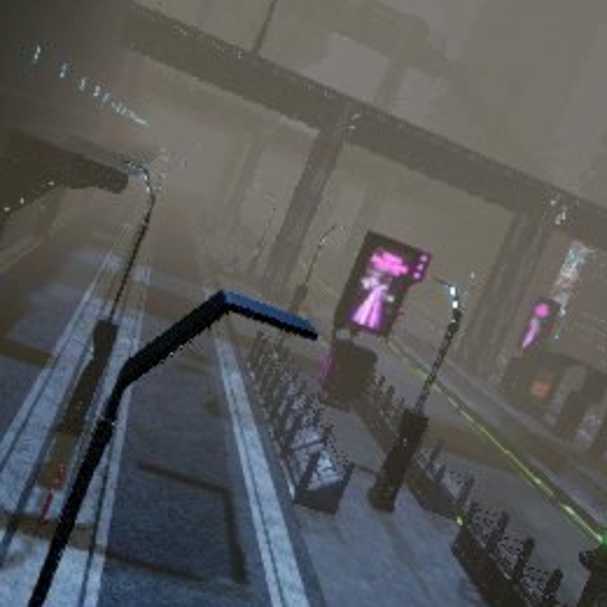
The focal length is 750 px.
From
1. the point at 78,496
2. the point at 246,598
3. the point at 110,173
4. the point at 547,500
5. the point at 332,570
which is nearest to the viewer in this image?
the point at 78,496

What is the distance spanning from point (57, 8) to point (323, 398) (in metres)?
14.8

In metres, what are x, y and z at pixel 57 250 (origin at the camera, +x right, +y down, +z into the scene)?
(-10.91, -2.38, 32.81)

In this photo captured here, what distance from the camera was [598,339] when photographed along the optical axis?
187ft

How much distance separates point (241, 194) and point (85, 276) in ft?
153

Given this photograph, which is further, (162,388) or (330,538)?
(162,388)

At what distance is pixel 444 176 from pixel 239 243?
29141mm

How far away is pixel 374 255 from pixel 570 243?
150ft

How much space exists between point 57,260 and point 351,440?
15.4 m

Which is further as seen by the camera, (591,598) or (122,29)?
(122,29)

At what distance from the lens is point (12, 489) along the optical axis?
41.4ft

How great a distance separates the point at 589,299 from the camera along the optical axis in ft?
197

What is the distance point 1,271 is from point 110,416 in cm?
2370

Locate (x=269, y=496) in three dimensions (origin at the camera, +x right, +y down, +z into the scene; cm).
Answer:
(-76, 414, 1648)

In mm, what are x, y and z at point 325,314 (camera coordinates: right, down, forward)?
(1552, 646, 54507)

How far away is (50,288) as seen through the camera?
26130mm

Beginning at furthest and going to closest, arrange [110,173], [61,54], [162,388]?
[61,54], [110,173], [162,388]

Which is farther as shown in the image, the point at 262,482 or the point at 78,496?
the point at 262,482

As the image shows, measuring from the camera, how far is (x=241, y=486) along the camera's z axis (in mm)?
16372

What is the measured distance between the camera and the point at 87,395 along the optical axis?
15241 millimetres

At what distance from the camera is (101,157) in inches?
1327

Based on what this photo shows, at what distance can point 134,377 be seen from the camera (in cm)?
395

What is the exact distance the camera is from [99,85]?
130 ft
